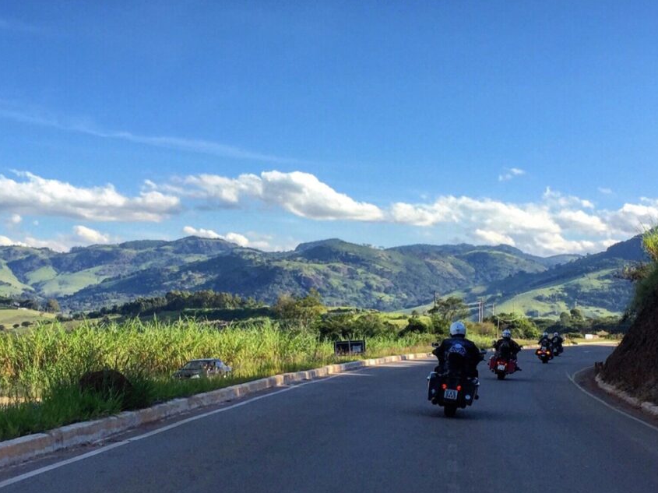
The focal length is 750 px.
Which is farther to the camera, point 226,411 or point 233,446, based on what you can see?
point 226,411

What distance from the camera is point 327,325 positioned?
74.7 meters

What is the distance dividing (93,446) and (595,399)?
45.0 ft

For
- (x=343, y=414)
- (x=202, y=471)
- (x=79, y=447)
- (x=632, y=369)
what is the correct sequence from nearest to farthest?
1. (x=202, y=471)
2. (x=79, y=447)
3. (x=343, y=414)
4. (x=632, y=369)

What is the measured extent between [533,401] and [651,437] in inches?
238

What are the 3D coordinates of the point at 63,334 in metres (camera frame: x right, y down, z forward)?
(-6.27, 2.08, 17.94)

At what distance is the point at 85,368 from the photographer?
1319 centimetres

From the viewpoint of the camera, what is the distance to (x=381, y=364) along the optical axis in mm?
36593

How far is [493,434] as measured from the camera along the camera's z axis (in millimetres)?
11440

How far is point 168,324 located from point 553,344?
34497 mm

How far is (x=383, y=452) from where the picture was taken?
9455 millimetres

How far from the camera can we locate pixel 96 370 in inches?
499

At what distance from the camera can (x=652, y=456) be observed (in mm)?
9786

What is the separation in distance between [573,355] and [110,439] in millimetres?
51571

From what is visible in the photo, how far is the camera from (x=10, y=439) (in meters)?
8.72

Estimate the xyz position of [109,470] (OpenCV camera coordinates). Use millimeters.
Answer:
(-2328, 2381, 8063)

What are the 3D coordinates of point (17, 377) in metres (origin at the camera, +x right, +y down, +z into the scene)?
(-6.71, 2.82, 16.42)

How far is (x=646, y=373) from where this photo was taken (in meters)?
19.4

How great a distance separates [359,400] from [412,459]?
744cm

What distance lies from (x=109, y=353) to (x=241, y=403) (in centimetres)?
439

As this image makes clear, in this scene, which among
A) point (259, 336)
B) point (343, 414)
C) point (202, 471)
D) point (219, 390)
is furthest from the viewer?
point (259, 336)

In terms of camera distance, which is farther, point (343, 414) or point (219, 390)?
point (219, 390)

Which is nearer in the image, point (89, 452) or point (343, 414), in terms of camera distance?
point (89, 452)
